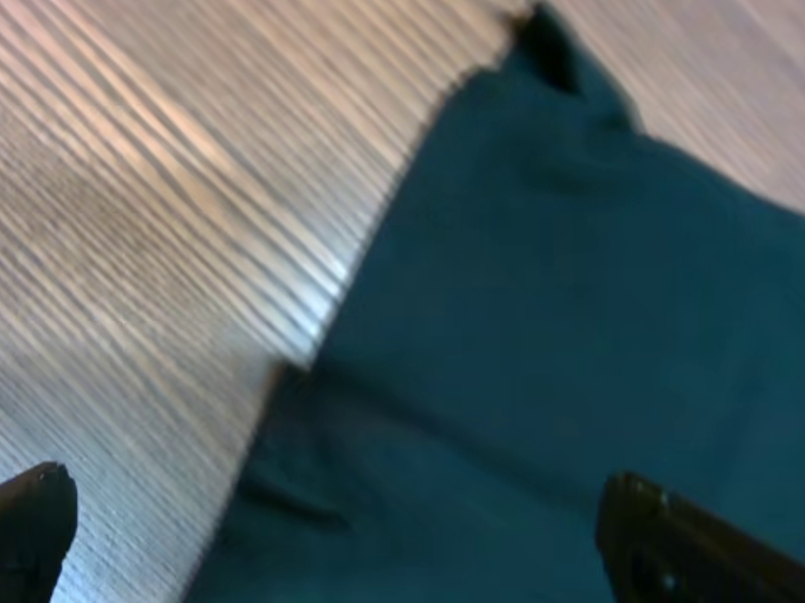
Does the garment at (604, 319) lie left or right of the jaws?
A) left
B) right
B) right
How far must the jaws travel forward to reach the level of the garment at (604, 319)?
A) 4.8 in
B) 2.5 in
A) 4.8 in
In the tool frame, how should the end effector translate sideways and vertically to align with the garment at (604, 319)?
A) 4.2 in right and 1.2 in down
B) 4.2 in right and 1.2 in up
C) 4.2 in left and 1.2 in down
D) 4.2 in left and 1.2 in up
A) 4.2 in right and 1.2 in down
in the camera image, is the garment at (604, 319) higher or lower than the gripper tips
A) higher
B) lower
A) higher
